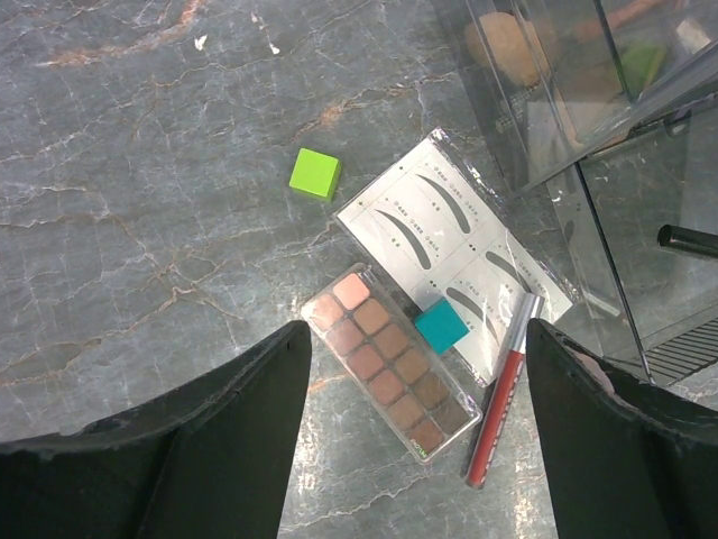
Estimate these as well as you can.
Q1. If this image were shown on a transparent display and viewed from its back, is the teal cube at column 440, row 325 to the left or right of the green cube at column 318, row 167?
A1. left

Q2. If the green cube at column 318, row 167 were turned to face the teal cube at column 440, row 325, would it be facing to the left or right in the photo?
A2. right

